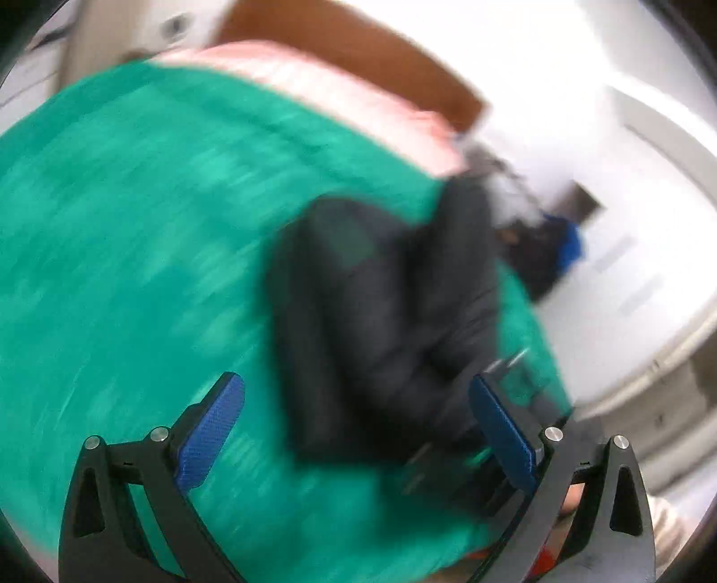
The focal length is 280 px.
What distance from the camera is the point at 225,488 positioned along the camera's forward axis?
17.0cm

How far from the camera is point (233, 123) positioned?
48.4 centimetres

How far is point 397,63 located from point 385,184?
1.310 meters

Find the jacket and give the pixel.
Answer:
(381, 314)

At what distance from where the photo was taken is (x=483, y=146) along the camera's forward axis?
186.4cm

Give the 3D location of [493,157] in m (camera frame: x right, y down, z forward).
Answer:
(1.131, -1.138, 1.832)

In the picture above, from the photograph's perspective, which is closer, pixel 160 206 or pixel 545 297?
pixel 160 206

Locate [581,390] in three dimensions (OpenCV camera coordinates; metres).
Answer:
(2.003, 0.822, 1.702)

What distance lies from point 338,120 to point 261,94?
0.334 meters

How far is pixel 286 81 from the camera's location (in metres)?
0.945

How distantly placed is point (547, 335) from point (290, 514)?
2692 millimetres

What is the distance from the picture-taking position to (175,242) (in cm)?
27.4

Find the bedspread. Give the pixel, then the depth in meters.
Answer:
(135, 224), 0.248 meters

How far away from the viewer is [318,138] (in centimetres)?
68.6

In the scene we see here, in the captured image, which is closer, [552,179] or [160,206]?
[160,206]

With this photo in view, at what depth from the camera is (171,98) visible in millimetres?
405

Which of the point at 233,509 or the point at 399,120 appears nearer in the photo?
the point at 233,509

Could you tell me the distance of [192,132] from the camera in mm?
390

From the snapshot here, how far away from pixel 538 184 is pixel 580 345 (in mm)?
1602

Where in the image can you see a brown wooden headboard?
[359, 54]

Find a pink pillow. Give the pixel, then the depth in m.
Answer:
(336, 90), 1.141 m
